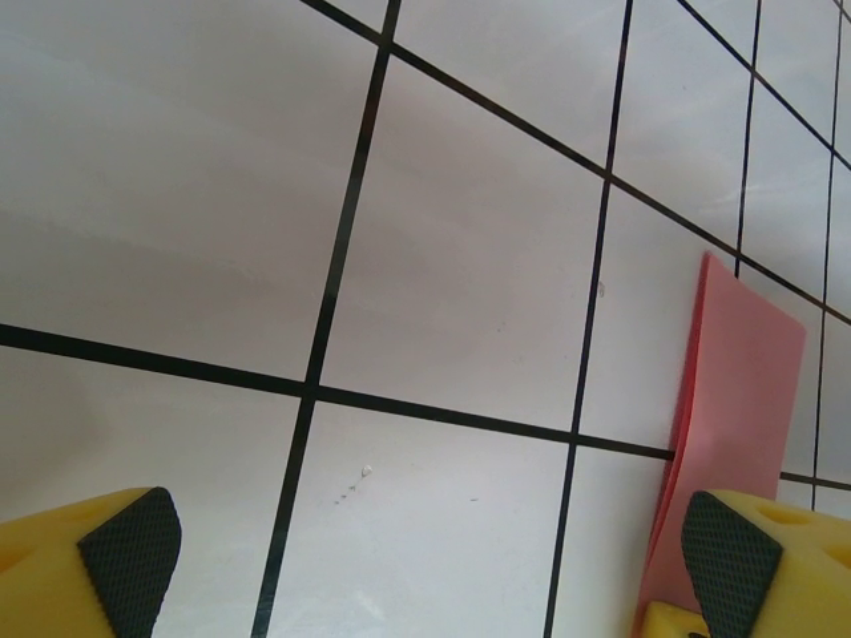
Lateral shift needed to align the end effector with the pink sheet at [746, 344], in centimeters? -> 15.5 centimeters to the right
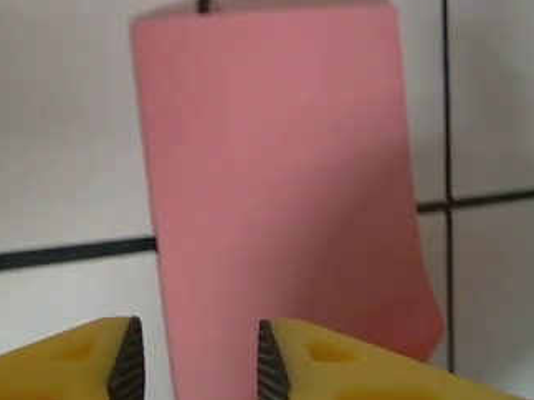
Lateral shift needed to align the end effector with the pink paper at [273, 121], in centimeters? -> 2.0 centimeters to the right
